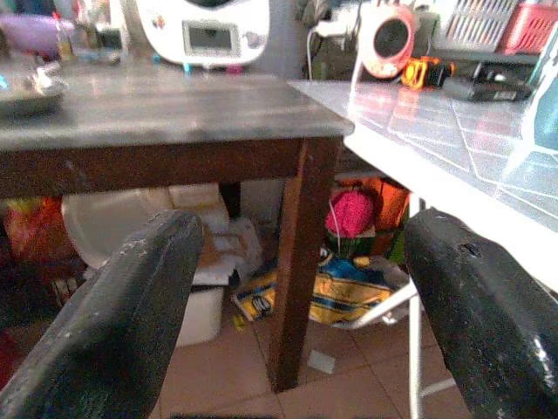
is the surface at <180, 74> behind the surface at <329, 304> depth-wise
No
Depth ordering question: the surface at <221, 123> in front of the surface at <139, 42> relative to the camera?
Yes
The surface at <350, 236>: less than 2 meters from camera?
Yes
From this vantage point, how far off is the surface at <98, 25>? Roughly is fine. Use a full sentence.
In camera coordinates, the surface at <98, 25> has a depth of 0.81 meters.
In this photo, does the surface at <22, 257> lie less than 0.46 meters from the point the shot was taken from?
No
